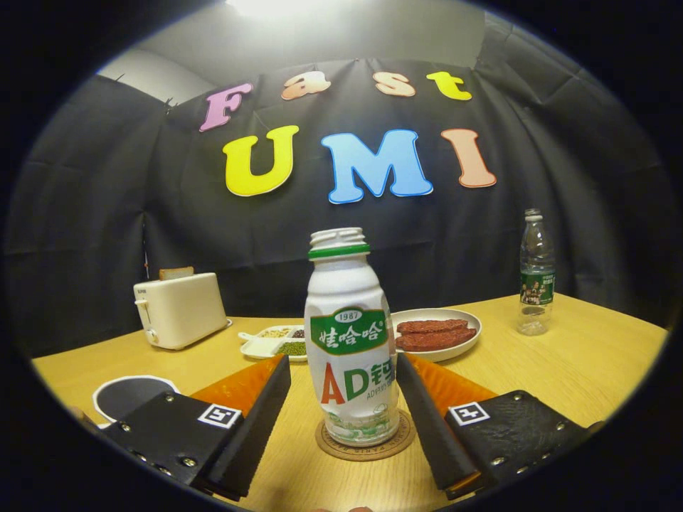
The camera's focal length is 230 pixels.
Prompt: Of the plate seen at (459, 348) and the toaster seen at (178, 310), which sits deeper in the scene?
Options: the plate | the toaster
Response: the toaster

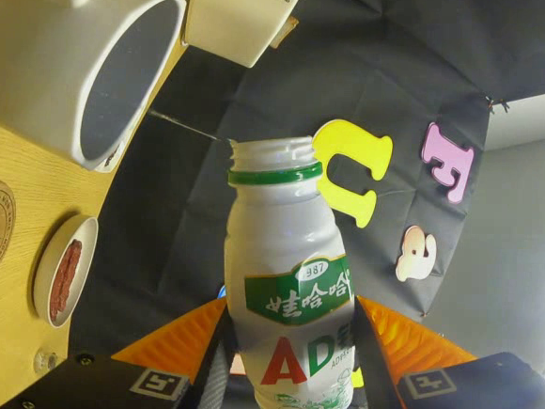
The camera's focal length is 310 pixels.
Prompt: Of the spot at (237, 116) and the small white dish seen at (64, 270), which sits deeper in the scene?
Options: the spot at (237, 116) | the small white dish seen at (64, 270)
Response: the spot at (237, 116)

